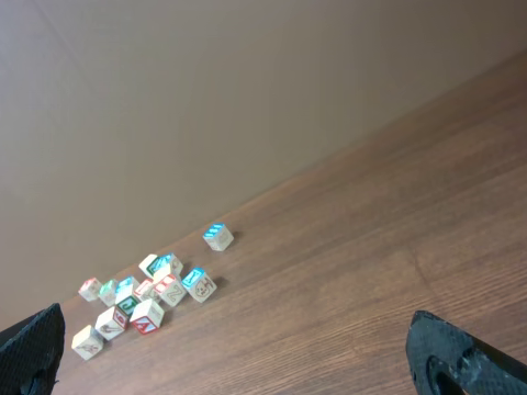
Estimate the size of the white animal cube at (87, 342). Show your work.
Real size: about 3.7 cm
Endpoints: (77, 352), (97, 333)
Size in pixels = sqrt((97 - 77)^2 + (352 - 333)^2) = 28 px
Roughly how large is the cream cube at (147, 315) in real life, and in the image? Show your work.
Real size: about 4.0 cm
Endpoints: (136, 328), (158, 305)
Size in pixels = sqrt((158 - 136)^2 + (328 - 305)^2) = 32 px
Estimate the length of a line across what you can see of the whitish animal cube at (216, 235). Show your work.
Real size: about 4.1 cm
Endpoints: (209, 228), (228, 246)
Size in pixels = sqrt((228 - 209)^2 + (246 - 228)^2) = 26 px
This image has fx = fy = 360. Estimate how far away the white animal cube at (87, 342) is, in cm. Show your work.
Depth = focal length * real size / size in pixels = 360 * 3.7 / 28 = 47.6 cm
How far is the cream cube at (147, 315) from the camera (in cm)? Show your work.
Depth = focal length * real size / size in pixels = 360 * 4.0 / 32 = 45.0 cm
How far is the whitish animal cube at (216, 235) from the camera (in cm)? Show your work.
Depth = focal length * real size / size in pixels = 360 * 4.1 / 26 = 56.8 cm
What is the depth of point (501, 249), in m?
0.28
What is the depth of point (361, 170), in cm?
51.0
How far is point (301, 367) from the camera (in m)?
0.30
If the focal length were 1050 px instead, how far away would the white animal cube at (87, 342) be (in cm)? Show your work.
Depth = focal length * real size / size in pixels = 1050 * 3.7 / 28 = 138.8 cm
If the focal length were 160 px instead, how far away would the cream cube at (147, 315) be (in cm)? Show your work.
Depth = focal length * real size / size in pixels = 160 * 4.0 / 32 = 20.0 cm
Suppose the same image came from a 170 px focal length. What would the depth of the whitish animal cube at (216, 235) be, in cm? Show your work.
Depth = focal length * real size / size in pixels = 170 * 4.1 / 26 = 26.8 cm
